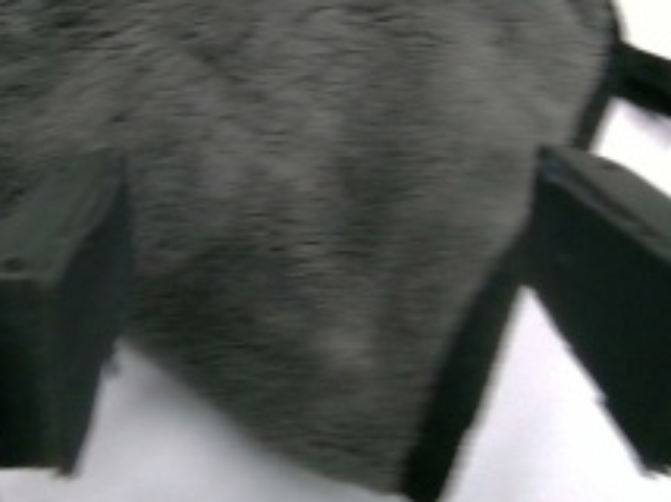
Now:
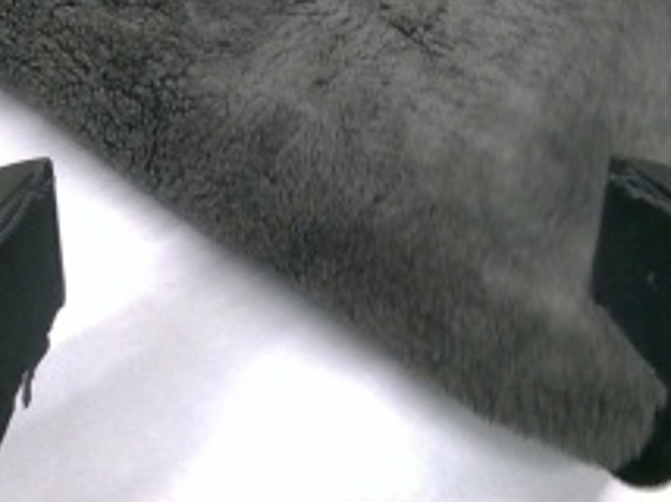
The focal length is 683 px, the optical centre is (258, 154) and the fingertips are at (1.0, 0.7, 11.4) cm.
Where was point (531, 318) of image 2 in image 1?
[309, 360]
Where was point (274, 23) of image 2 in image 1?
[73, 60]
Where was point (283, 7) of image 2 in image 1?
[84, 43]
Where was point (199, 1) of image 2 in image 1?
out of view
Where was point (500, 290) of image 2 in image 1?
[276, 333]
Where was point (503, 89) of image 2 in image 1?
[305, 113]
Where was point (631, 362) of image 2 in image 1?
[404, 395]
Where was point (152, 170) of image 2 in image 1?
out of view
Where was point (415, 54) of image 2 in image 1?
[217, 82]
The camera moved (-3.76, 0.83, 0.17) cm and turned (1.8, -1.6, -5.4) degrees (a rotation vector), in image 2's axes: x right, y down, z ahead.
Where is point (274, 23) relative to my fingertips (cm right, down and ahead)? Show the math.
In image 1: (73, 60)
Lens distortion: small
Corrected for the turn = (73, 60) rotated by (-1.8, 1.6, 5.4) degrees = (103, 66)
Parallax in x = 103 - 274 = -171 px
Pixels from centre = 103 - 258 = -155 px
Depth = (focal length * move right - pixels from centre * move ahead) / parallax = (683 * (-3.76) - (-155) * 0.17) / (-171) = (-2568.08 - (-26.35)) / (-171) = -2541.73 / (-171) = 14.9 cm
Right of the camera = (x - centre x) * depth / focal length = (274 - 258) * 14.9 / 683 = 0.3 cm
Down from the camera = (y - centre y) * depth / focal length = (23 - 154) * 14.9 / 683 = -2.9 cm
Offset = (right, down, depth) - fingertips = (0.3, -2.9, 14.9) - (1.0, 0.7, 11.4) = (-0.7, -3.6, 3.5) cm
If I closed now, would that point be between the fingertips? no
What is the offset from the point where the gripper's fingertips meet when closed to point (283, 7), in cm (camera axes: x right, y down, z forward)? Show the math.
In image 1: (84, 43)
Lens distortion: small
Corrected for the turn = (84, 43) rotated by (-1.8, 1.6, 5.4) degrees = (115, 51)
Parallax in x = 115 - 283 = -168 px
Pixels from centre = 115 - 258 = -143 px
Depth = (focal length * move right - pixels from centre * move ahead) / parallax = (683 * (-3.76) - (-143) * 0.17) / (-168) = (-2568.08 - (-24.31)) / (-168) = -2543.77 / (-168) = 15.1 cm
Right of the camera = (x - centre x) * depth / focal length = (283 - 258) * 15.1 / 683 = 0.6 cm
Down from the camera = (y - centre y) * depth / focal length = (7 - 154) * 15.1 / 683 = -3.2 cm
Offset = (right, down, depth) - fingertips = (0.6, -3.2, 15.1) - (1.0, 0.7, 11.4) = (-0.4, -3.9, 3.7) cm
If I closed now, would that point be between the fingertips? no
